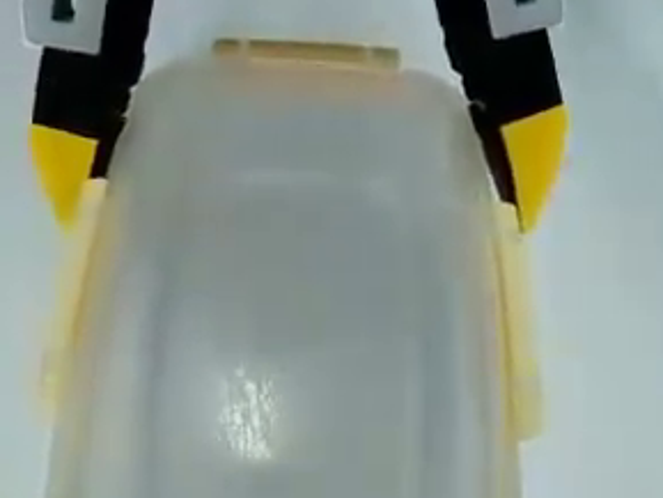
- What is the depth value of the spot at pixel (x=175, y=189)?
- Close to 15.2 cm.
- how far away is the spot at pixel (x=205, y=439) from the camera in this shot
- That's 12.0 cm.
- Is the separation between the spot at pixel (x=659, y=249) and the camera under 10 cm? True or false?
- false
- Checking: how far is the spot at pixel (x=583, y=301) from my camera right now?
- 20.3 cm from the camera.
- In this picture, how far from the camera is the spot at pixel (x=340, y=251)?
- Roughly 15.1 cm from the viewpoint.
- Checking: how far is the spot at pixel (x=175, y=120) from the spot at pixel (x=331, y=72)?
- roughly 6.1 cm
